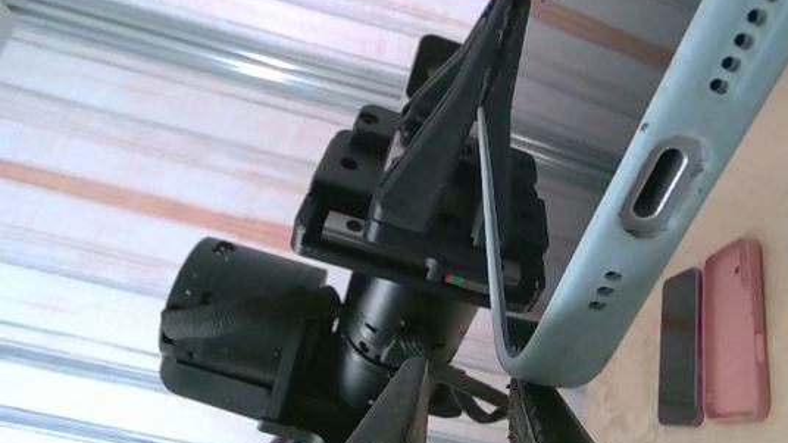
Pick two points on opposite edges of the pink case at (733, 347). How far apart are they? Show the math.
Physical size ≈ 15.2 cm
Edge pixels: (727, 245), (738, 422)
Apparent size = √((738 − 727)² + (422 − 245)²) = 177 px
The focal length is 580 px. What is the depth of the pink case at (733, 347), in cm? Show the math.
Depth = focal length × physical size ÷ apparent size = 580 × 15.2 ÷ 177 = 49.8 cm
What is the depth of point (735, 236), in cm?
52.7
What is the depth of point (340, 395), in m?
0.250
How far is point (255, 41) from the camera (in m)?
0.873
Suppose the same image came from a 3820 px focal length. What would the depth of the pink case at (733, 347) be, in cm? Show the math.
Depth = focal length × physical size ÷ apparent size = 3820 × 15.2 ÷ 177 = 328.0 cm
